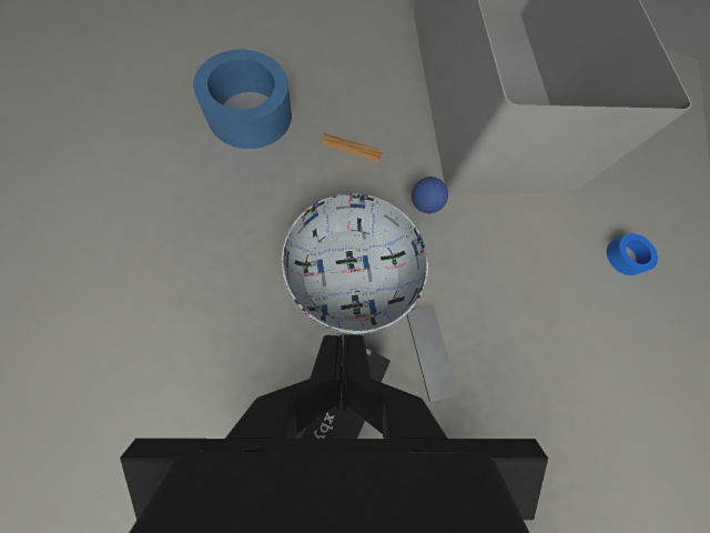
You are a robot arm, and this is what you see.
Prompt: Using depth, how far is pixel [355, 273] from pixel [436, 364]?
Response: 13.0cm

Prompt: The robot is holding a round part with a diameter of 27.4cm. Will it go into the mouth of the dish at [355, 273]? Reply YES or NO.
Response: NO

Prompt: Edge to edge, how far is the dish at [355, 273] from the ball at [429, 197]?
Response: 4.1cm

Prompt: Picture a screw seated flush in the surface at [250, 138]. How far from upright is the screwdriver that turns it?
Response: 90 degrees

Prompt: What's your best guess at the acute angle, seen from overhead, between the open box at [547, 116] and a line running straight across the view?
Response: 86 degrees

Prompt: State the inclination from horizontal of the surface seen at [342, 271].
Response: 0 degrees

